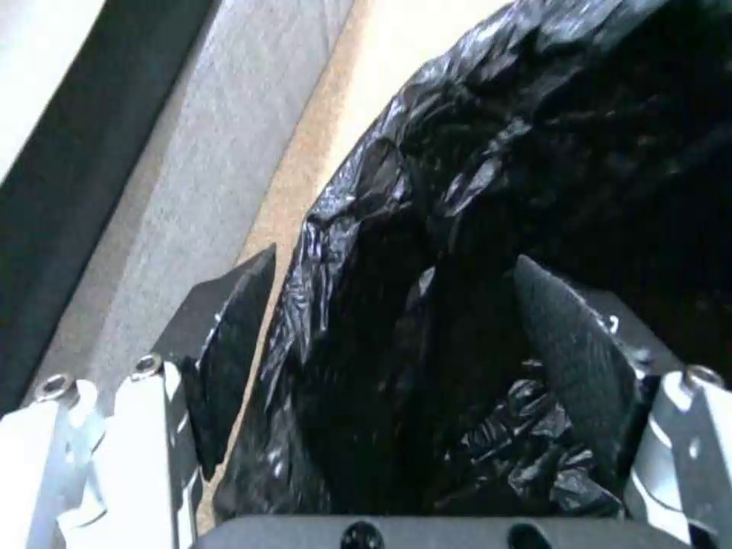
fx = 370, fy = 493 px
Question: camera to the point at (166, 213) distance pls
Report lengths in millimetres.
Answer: about 310 mm

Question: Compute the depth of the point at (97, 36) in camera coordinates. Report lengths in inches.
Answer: about 8.4 in

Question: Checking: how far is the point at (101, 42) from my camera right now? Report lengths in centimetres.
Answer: about 21.5 cm

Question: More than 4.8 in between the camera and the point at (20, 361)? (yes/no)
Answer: yes

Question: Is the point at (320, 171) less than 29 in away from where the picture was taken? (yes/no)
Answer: yes

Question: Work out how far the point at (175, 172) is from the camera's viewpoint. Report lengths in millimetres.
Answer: about 309 mm

